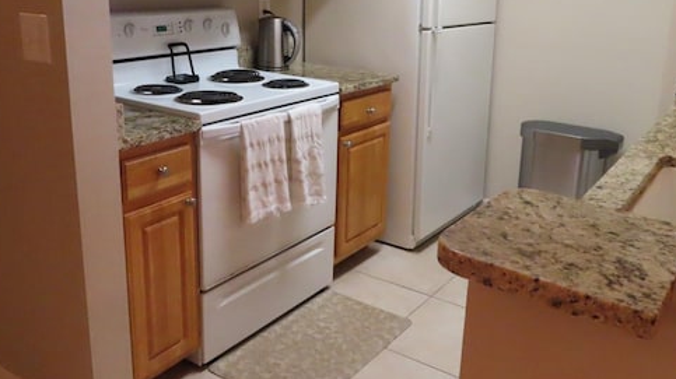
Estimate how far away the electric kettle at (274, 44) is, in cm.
289.6
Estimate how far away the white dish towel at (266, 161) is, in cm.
214.6
